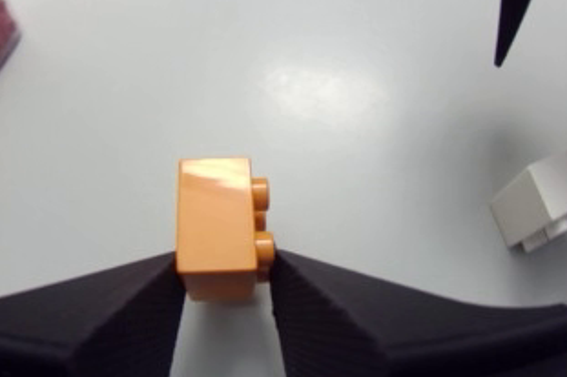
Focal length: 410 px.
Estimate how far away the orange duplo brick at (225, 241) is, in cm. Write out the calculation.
Actual size ≈ 3.7 cm
Edges: (225, 159), (225, 301)
Apparent size = 301 - 159 = 142 px
Depth = focal length · actual size / apparent size = 410 · 3.7 / 142 = 10.7 cm
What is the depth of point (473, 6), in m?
0.177
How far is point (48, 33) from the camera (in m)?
0.206
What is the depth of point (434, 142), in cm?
14.6
